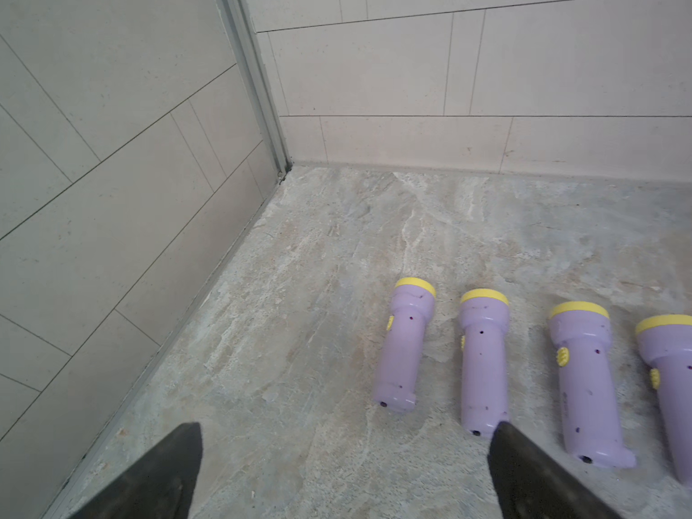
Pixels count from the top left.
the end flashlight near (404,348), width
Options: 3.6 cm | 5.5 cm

3.6 cm

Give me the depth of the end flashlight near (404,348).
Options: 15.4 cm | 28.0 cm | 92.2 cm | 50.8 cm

28.0 cm

